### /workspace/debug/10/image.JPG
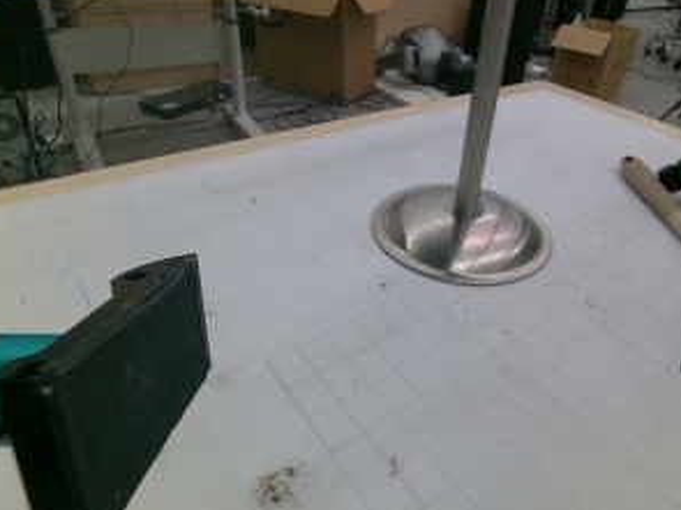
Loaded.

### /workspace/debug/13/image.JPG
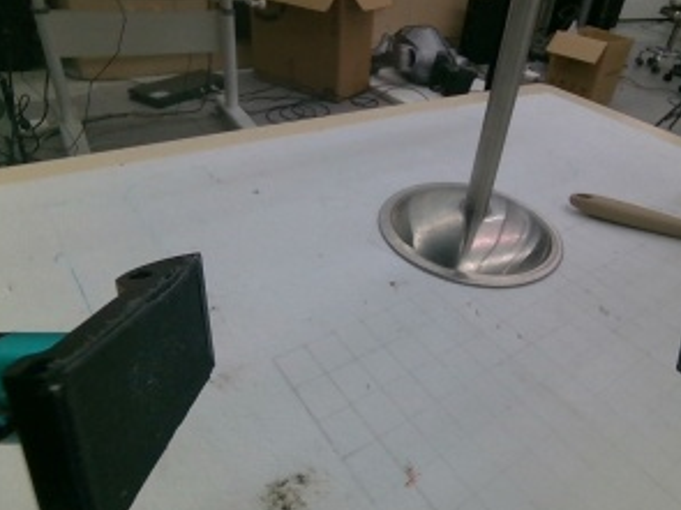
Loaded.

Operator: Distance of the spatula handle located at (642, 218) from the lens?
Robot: Around 41 cm.
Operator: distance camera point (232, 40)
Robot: I'd estimate 194 cm.
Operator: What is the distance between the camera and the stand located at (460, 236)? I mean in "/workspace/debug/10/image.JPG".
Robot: 40 cm or so.
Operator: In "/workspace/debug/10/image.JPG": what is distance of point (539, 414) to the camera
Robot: About 27 cm from the camera.
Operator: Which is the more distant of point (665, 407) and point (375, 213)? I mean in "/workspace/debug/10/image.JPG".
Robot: It would be point (375, 213).
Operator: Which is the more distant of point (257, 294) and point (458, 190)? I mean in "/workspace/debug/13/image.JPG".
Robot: Probably point (458, 190).
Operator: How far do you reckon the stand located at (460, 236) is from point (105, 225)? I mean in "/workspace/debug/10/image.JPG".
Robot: roughly 28 cm
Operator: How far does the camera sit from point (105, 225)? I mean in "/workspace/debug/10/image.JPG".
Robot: About 41 cm from the camera.
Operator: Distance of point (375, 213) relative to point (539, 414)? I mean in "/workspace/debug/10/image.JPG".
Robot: Around 22 cm.
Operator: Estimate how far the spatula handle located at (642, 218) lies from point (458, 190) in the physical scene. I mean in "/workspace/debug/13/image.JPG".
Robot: approx 16 cm
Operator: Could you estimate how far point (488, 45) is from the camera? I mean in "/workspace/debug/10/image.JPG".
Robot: 32 cm or so.
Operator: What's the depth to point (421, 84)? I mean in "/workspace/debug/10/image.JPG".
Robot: About 256 cm from the camera.
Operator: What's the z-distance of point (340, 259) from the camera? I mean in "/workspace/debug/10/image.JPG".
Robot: 38 cm, roughly.
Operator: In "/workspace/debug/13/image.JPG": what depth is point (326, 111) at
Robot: The camera is 225 cm from point (326, 111).
